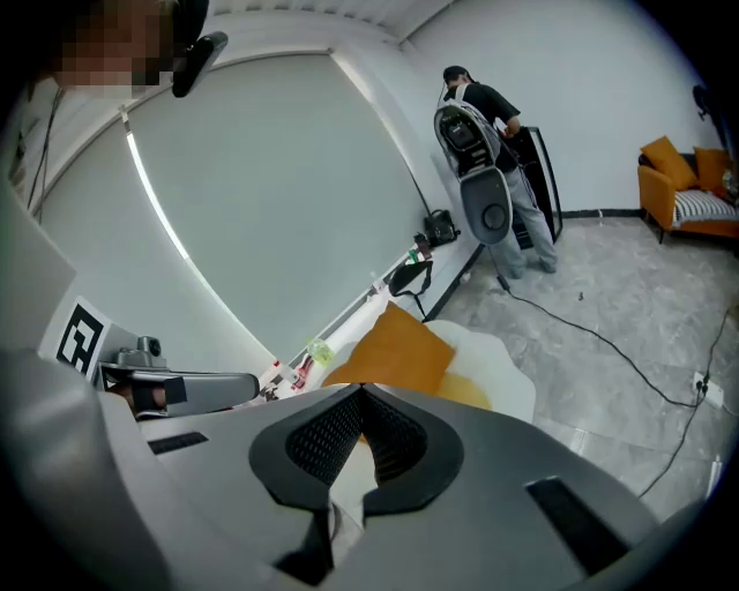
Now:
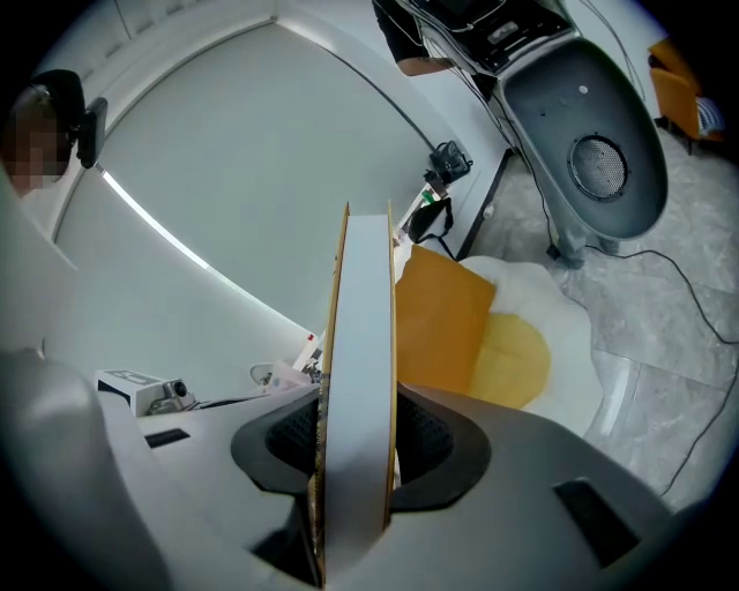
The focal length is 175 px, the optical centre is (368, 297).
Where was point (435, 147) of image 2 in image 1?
[431, 212]
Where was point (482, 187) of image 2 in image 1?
[463, 256]
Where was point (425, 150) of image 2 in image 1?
[421, 213]
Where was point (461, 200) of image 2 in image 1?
[442, 265]
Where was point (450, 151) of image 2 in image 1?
[443, 219]
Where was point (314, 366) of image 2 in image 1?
[273, 391]
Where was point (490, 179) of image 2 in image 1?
[471, 250]
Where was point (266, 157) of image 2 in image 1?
[279, 186]
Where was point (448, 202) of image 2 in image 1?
[430, 265]
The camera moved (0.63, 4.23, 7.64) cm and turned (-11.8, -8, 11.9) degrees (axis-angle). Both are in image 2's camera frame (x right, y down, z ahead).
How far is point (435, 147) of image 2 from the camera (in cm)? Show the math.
In image 1: (431, 212)
Lens distortion: too large to triangulate
Depth by eye ≈ 113.5 cm
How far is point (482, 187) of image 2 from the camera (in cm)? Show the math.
In image 1: (463, 256)
Lens distortion: too large to triangulate
Depth by eye ≈ 116.1 cm
